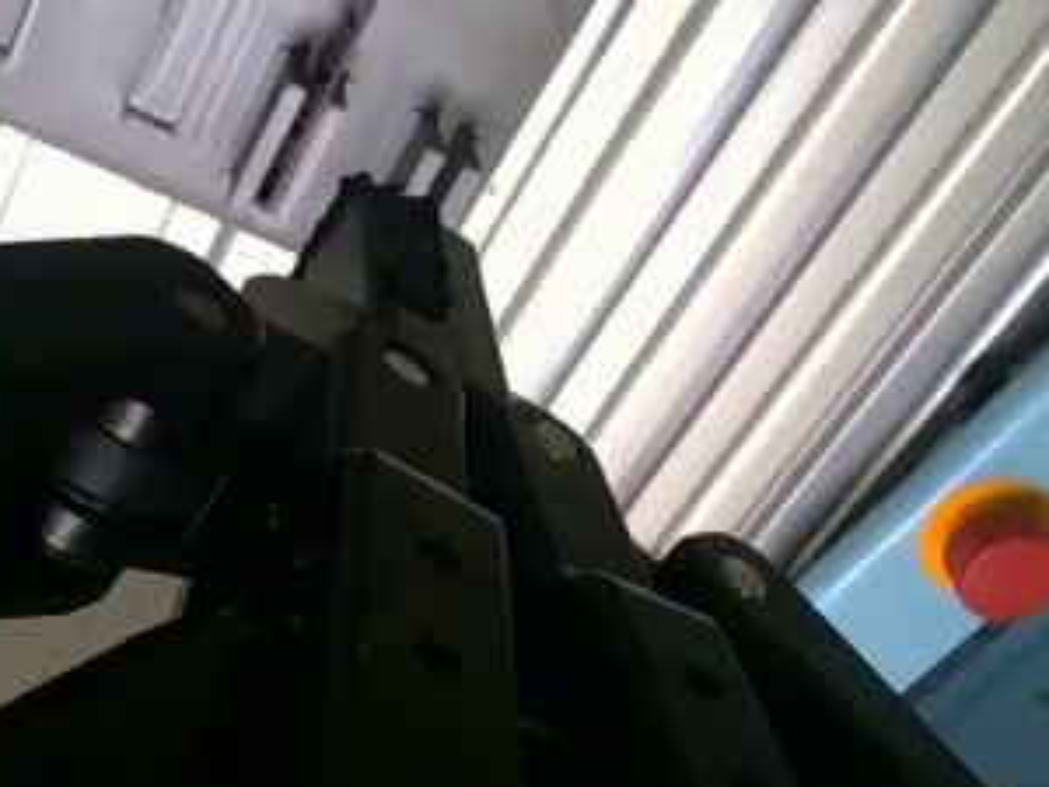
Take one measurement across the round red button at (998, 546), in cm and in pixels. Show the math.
Actual size ~ 3.0 cm
Edges: (980, 509), (1031, 612)
Size in pixels = sqrt((1031 - 980)**2 + (612 - 509)**2) = 115 px
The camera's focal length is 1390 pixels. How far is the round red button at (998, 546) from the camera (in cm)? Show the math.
Depth = focal length * actual size / size in pixels = 1390 * 3.0 / 115 = 36.3 cm
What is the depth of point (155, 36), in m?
0.323
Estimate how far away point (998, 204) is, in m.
0.359
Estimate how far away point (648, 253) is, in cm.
36.6
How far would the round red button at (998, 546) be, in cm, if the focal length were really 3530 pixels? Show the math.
Depth = focal length * actual size / size in pixels = 3530 * 3.0 / 115 = 92.1 cm
